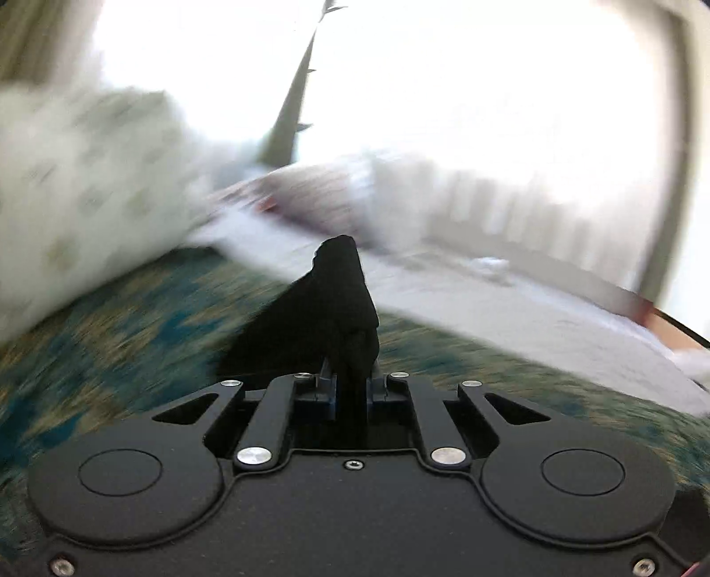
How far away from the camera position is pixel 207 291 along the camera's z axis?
0.456 meters

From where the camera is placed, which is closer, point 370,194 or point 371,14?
point 370,194

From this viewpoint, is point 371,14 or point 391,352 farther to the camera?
point 371,14

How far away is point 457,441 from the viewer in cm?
6.4

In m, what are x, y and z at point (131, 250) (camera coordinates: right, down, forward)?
(-0.320, -0.041, 0.398)

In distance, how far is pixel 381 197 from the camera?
39.60 inches

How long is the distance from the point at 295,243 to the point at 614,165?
1.707 meters

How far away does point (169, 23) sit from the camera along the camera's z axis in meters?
0.813

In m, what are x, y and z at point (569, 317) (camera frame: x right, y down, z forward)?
(0.776, 0.134, 1.001)

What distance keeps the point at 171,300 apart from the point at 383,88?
1.609 metres

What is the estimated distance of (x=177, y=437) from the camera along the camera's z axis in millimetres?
60

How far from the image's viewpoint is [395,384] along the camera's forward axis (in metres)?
0.103

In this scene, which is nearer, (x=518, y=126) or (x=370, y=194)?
(x=370, y=194)

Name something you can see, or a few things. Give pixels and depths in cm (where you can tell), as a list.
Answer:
- pants (337,293)
- floral pillow (76,195): 29.0 cm

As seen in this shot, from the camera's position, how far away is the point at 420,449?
0.064 m

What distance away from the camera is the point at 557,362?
22.37 inches

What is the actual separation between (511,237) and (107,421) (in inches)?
67.73

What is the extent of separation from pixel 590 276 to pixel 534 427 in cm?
187.5
